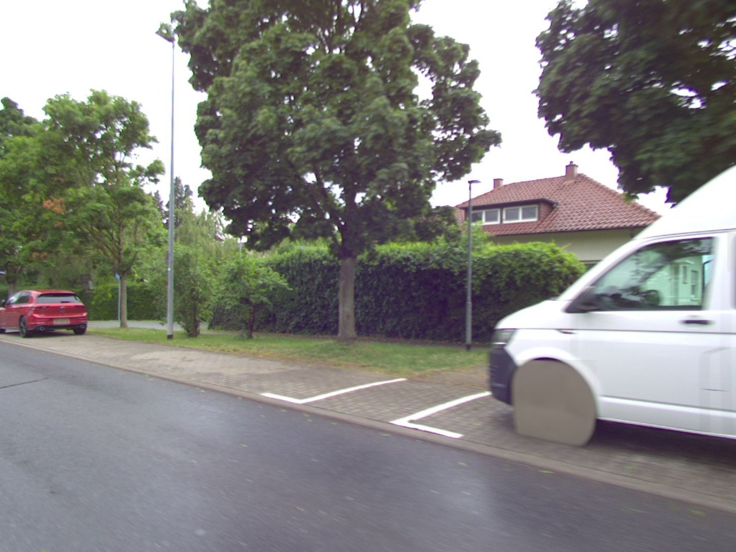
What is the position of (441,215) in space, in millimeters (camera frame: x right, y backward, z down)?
(1715, -11845, -1354)

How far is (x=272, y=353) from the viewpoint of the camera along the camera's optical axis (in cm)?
1125

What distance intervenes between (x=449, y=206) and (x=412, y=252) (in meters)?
3.86

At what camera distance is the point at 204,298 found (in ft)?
53.0

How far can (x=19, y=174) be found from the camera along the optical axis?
18.4 meters

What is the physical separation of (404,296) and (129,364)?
8289 mm

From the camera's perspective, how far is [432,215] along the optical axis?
1146cm

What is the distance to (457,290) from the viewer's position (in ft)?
50.9

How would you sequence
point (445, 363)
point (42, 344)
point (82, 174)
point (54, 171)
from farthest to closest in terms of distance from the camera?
point (82, 174), point (54, 171), point (42, 344), point (445, 363)

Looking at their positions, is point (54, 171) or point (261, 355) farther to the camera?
point (54, 171)

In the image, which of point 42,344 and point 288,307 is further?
point 288,307

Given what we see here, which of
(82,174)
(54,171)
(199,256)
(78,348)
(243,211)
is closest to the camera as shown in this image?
(243,211)

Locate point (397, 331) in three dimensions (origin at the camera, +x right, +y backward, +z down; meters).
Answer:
(0.93, -16.10, 1.70)

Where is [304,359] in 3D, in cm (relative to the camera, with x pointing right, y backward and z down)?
(-129, -1040, 166)

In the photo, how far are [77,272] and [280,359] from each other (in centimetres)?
3070

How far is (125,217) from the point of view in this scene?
61.8ft

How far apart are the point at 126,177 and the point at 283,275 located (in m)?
9.32

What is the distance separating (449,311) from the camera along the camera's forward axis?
1523cm

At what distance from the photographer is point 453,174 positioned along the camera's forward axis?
11.9 m

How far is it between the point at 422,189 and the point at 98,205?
42.6 feet

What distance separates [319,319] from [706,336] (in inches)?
585

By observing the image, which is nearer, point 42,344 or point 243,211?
point 243,211

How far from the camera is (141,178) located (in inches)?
848
